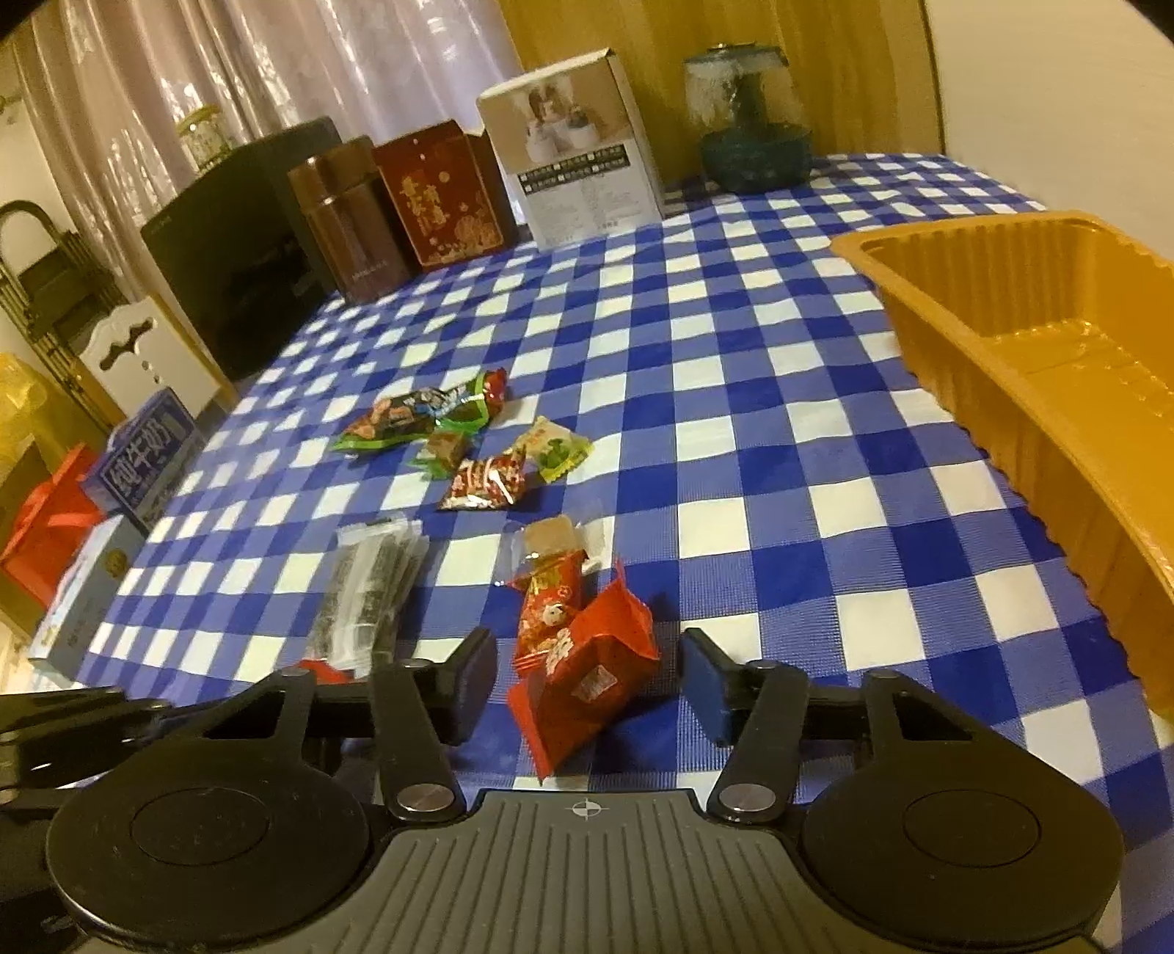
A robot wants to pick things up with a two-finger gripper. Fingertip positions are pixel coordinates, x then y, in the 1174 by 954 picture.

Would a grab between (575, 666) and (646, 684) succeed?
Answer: No

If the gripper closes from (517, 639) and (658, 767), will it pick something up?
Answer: Yes

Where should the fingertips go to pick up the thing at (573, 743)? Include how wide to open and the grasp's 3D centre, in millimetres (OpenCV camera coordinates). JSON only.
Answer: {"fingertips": [[473, 725], [712, 633]], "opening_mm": 83, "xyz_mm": [2, 55, 167]}

